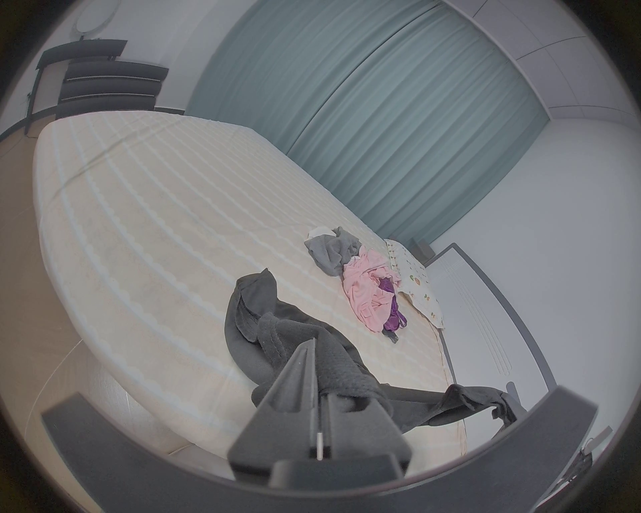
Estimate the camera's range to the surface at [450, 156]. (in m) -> About 1.198 m.
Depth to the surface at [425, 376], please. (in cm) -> About 52.0 cm.
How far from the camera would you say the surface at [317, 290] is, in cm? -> About 47.0 cm.
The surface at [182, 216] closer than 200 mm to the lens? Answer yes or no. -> No.
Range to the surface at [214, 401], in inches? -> About 6.7 in.
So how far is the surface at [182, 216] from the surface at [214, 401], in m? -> About 0.367 m.
